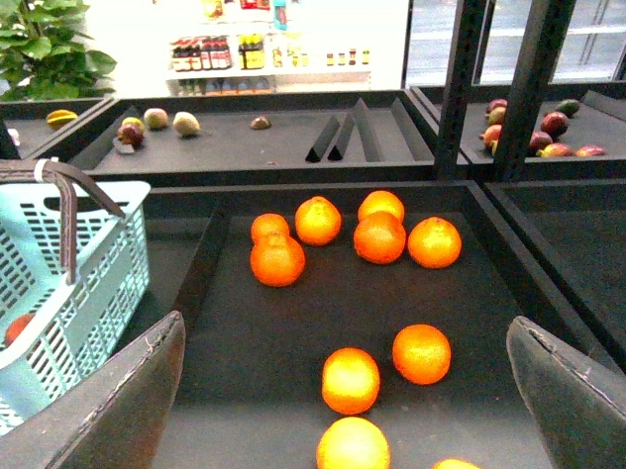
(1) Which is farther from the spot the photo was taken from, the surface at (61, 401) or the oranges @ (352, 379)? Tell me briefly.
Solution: The oranges @ (352, 379) is further away.
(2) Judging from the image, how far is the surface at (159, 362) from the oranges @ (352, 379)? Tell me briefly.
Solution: Around 17.0 inches.
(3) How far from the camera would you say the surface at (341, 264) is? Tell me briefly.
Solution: The surface at (341, 264) sits about 30.1 inches away.
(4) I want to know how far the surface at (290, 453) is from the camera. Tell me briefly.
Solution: The depth is 18.2 inches.
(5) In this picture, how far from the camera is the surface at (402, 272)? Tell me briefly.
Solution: Depth: 29.0 inches.
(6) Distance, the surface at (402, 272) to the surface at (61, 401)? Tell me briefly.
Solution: Straight line: 27.7 inches.
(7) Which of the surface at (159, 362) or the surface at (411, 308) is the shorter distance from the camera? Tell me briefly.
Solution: Looks like the surface at (159, 362).
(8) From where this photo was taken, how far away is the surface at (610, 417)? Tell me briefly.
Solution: 2.7 inches, roughly.
